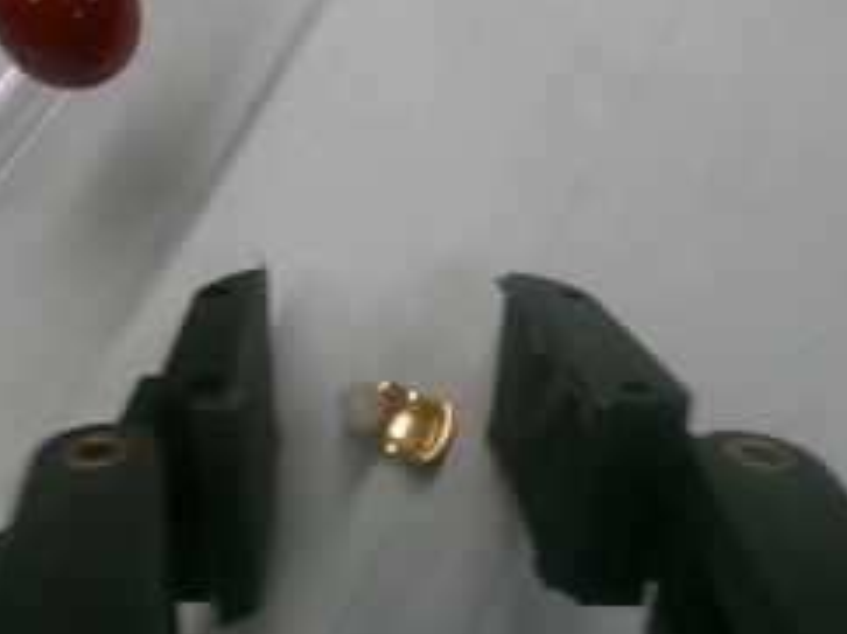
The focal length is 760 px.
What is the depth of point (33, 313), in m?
0.110
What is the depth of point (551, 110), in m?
0.117
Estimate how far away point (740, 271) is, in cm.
11.3
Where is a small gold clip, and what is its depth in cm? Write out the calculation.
Location: (393, 418)
Edges: (340, 400), (445, 438)
Size in pixels = √((445 − 340)² + (438 − 400)²) = 112 px
Physical size ≈ 1.6 cm
Depth = focal length × physical size / size in pixels = 760 × 1.6 / 112 = 10.9 cm
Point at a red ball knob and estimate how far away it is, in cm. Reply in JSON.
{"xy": [64, 33], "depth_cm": 8.5}
